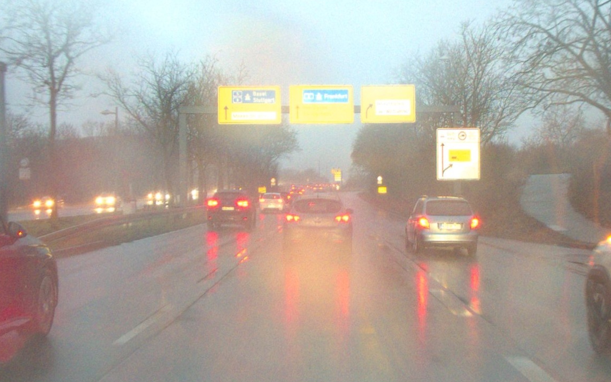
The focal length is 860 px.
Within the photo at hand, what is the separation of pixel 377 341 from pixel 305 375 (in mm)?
4294

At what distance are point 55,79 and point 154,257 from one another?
1521cm

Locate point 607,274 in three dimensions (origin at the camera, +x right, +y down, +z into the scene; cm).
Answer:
(287, 76, 808)

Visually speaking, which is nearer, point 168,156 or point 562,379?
point 562,379

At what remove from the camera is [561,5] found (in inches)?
1299

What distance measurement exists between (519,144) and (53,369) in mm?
41816

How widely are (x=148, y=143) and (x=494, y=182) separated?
62.5ft

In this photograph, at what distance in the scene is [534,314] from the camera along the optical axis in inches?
1816

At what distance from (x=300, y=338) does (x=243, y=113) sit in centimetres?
1219

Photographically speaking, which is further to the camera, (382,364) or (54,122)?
(382,364)

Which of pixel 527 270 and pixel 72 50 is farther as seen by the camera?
pixel 527 270

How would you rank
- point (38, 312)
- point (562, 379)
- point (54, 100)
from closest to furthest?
point (562, 379)
point (38, 312)
point (54, 100)

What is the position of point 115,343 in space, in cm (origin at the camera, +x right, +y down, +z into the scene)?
(-194, 148, 883)

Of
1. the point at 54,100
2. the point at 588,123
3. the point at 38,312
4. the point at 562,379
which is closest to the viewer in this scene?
the point at 562,379

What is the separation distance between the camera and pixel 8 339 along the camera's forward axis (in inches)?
312

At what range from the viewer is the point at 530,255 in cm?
4659

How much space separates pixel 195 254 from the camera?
1863 inches

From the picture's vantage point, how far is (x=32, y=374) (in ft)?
25.2

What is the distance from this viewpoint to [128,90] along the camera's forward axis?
46.6 m

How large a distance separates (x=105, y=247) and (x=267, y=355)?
971 inches

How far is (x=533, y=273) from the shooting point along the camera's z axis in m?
46.5

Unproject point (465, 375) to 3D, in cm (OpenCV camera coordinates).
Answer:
(870, 961, 4660)

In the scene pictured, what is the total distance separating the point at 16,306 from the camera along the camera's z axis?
800cm
